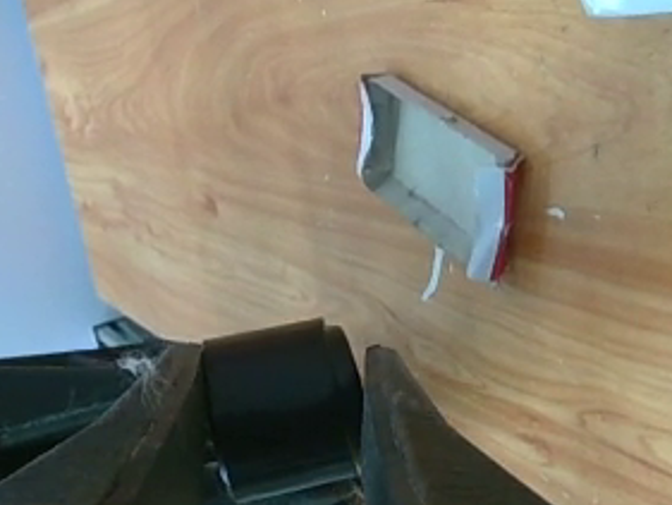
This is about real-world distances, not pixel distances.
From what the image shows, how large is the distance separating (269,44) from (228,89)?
0.06 meters

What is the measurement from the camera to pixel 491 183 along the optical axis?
0.27m

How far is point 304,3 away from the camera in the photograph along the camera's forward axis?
0.35 metres

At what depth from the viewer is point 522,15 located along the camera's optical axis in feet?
0.82

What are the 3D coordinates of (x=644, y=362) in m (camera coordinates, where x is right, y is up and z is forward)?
(0.081, -0.029, 0.246)

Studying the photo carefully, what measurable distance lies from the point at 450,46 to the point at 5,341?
2.165ft

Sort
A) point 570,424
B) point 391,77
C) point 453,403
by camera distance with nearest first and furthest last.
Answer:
point 570,424
point 391,77
point 453,403

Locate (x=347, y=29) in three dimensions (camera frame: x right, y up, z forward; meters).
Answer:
(0.004, 0.079, 0.328)

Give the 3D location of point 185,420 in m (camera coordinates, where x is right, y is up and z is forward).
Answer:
(-0.018, -0.020, 0.113)

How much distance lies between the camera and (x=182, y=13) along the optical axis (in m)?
0.46

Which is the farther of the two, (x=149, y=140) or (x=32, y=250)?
(x=32, y=250)

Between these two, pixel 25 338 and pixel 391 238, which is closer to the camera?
pixel 391 238

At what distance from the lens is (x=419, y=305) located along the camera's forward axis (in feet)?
1.12

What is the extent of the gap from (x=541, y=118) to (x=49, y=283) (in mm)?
671

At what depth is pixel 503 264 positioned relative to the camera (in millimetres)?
283

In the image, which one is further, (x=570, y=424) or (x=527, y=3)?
(x=570, y=424)

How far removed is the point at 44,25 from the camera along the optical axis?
72.4cm

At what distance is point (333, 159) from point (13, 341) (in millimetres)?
562

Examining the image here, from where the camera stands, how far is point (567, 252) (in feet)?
0.85

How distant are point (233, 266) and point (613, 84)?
0.990ft

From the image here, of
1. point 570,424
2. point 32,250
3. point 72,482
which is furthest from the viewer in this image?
point 32,250

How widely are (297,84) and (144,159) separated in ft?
0.78

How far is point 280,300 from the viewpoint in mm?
454
